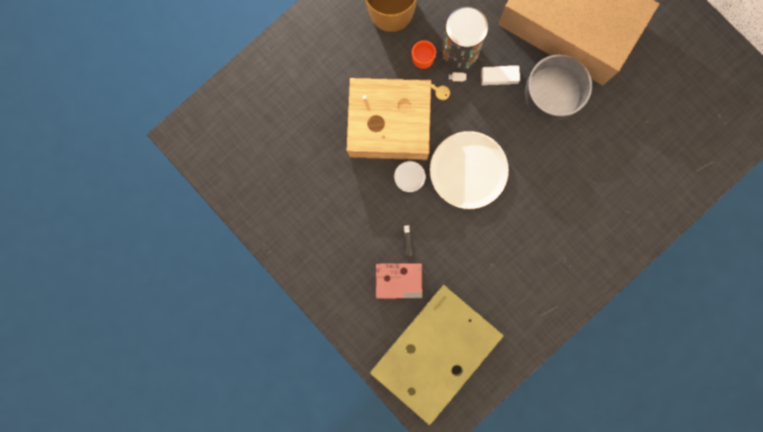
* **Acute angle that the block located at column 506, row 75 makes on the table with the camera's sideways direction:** 2 degrees
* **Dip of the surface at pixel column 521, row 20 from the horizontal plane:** 89 degrees
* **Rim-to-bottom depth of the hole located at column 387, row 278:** 0.010 m
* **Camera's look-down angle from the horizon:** 85 degrees
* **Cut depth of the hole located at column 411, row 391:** 0.010 m
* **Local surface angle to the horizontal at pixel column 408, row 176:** 0 degrees
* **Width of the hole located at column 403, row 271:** 0.013 m
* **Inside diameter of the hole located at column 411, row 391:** 0.014 m
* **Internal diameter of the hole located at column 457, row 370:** 0.020 m
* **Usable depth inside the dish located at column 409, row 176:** 0.013 m
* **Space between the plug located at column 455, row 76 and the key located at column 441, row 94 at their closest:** 0.016 m
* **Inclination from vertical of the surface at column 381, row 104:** 90 degrees
